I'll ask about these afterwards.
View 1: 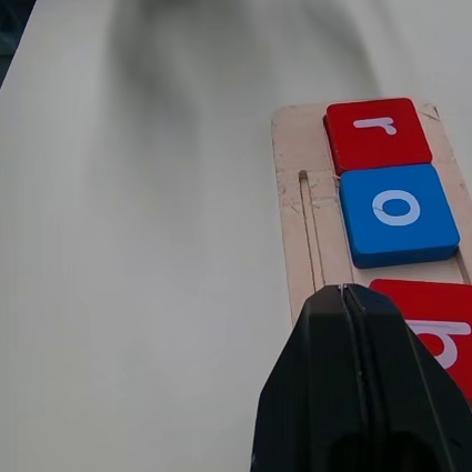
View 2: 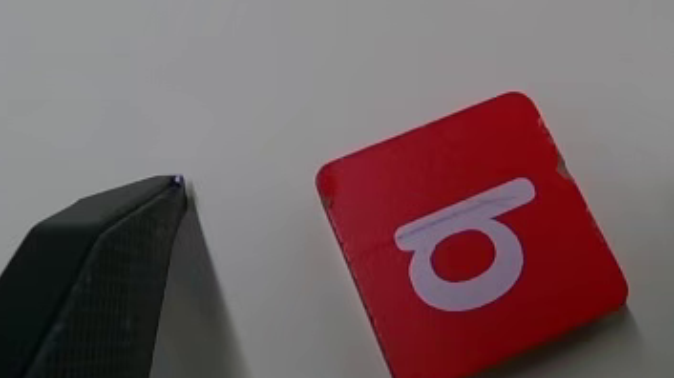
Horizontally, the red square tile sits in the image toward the right.
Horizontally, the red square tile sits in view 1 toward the right.
